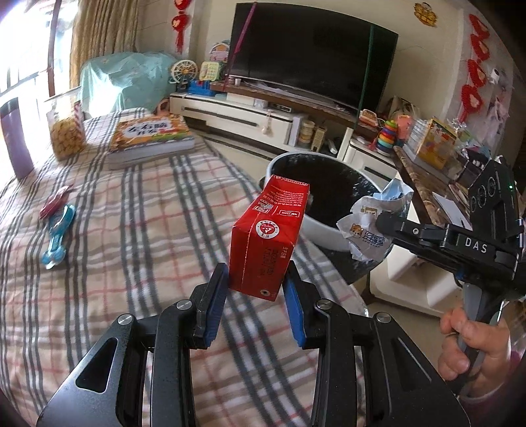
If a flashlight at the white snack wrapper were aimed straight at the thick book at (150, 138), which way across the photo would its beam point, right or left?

left

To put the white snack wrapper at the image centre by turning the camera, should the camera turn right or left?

right

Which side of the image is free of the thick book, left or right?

right

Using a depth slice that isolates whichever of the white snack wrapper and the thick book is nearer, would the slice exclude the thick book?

yes

